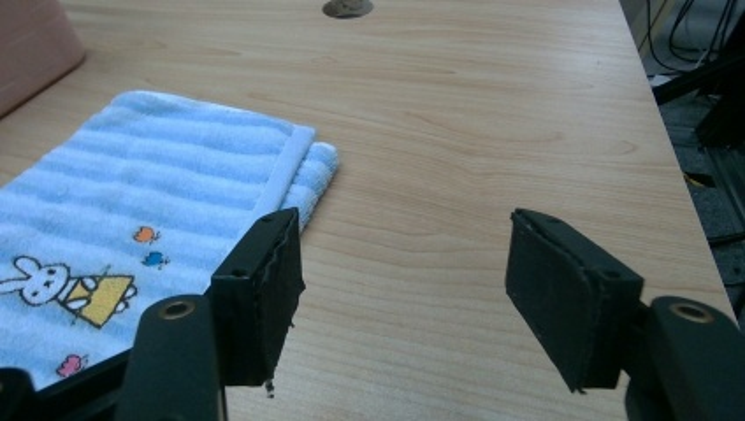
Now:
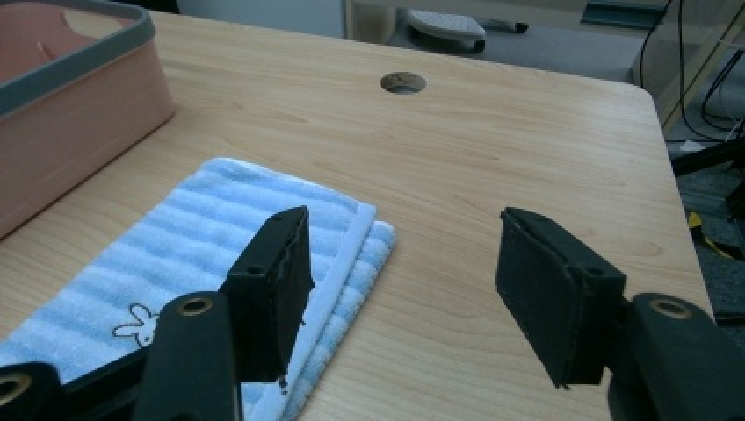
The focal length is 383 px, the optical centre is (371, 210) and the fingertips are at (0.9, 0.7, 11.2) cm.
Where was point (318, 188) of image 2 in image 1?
[247, 113]
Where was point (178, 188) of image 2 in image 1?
[81, 129]
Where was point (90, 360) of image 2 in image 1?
out of view
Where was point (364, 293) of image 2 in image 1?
[303, 220]
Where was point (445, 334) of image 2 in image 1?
[398, 255]
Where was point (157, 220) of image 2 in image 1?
[53, 164]
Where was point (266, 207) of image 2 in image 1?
[186, 140]
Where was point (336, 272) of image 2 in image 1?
[268, 199]
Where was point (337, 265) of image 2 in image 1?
[269, 191]
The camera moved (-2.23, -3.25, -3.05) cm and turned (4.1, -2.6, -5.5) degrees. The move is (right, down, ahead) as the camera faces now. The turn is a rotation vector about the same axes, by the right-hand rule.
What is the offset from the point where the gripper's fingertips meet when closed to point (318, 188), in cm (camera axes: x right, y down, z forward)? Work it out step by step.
In image 1: (247, 113)
Lens distortion: small
Corrected for the turn = (247, 113) rotated by (-4.1, 2.6, 5.5) degrees = (276, 132)
Disparity in y = 132 − 188 = -56 px
Pixels from centre = 132 − 210 = -78 px
Depth = (focal length × move down − pixels from centre × move ahead) ÷ disparity = (383 × (-3.25) − (-78) × (-3.05)) ÷ (-56) = (-1244.75 − 237.9) ÷ (-56) = -1482.65 ÷ (-56) = 26.5 cm
Right of the camera = (x − centre x) × depth ÷ focal length = (318 − 371) × 26.5 ÷ 383 = -3.7 cm
Down from the camera = (y − centre y) × depth ÷ focal length = (188 − 210) × 26.5 ÷ 383 = -1.5 cm
From the fingertips = (right, down, depth) − fingertips = (-3.7, -1.5, 26.5) − (0.9, 0.7, 11.2) = (-4.6, -2.2, 15.3) cm
Between the fingers? no
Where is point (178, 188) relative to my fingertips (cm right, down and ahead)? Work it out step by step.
In image 1: (81, 129)
Lens distortion: small
Corrected for the turn = (81, 129) rotated by (-4.1, 2.6, 5.5) degrees = (119, 134)
Disparity in x = 119 − 178 = -59 px
Pixels from centre = 119 − 371 = -252 px
Depth = (focal length × move right − pixels from centre × move ahead) ÷ disparity = (383 × (-2.23) − (-252) × (-3.05)) ÷ (-59) = (-854.09 − 768.6) ÷ (-59) = -1622.69 ÷ (-59) = 27.5 cm
Right of the camera = (x − centre x) × depth ÷ focal length = (178 − 371) × 27.5 ÷ 383 = -13.9 cm
Down from the camera = (y − centre y) × depth ÷ focal length = (188 − 210) × 27.5 ÷ 383 = -1.6 cm
From the fingertips = (right, down, depth) − fingertips = (-13.9, -1.6, 27.5) − (0.9, 0.7, 11.2) = (-14.8, -2.3, 16.3) cm
Between the fingers? no
